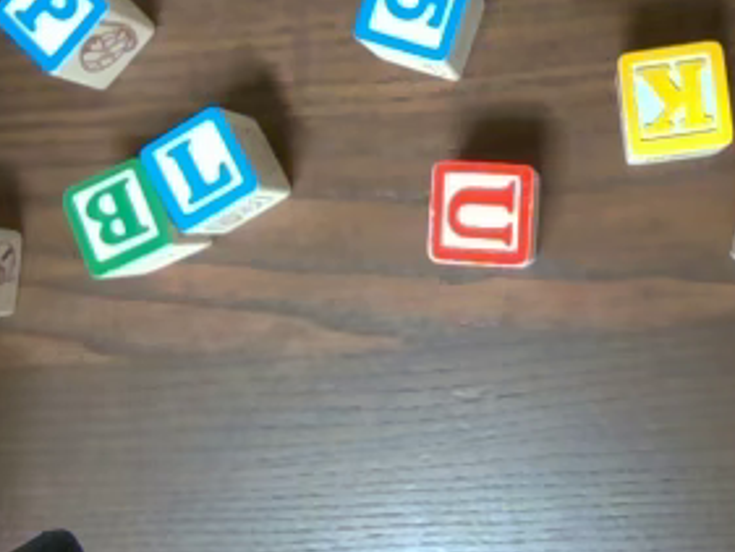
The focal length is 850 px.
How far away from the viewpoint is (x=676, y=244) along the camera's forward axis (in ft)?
0.863

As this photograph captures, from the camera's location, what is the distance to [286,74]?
296mm

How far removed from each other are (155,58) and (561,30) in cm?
14.1

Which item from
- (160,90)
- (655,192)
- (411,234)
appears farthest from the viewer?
(160,90)

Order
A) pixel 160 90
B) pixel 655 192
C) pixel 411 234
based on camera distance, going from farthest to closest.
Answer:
pixel 160 90 > pixel 411 234 > pixel 655 192

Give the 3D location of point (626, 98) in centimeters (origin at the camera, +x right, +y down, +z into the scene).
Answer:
(7.5, -5.1, 23.7)

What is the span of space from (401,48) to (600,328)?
0.109 metres

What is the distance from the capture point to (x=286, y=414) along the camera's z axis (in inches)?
11.87

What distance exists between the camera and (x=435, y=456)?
0.288m

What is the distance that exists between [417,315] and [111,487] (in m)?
0.129

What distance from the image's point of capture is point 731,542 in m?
0.262

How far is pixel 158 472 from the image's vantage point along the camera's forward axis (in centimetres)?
31.5

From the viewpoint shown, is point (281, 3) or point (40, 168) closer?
point (281, 3)

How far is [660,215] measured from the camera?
264 mm

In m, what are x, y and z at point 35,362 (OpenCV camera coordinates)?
(-0.118, 0.031, 0.326)

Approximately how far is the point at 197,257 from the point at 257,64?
0.230 feet

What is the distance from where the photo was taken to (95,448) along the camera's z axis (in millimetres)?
321

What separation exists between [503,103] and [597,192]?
0.140 ft

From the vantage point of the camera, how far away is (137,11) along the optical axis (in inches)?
11.88

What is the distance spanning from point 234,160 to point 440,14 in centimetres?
7.7

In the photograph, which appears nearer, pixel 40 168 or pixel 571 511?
pixel 571 511

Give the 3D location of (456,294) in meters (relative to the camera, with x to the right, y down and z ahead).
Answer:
(0.030, 0.006, 0.283)

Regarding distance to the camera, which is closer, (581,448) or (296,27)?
(581,448)
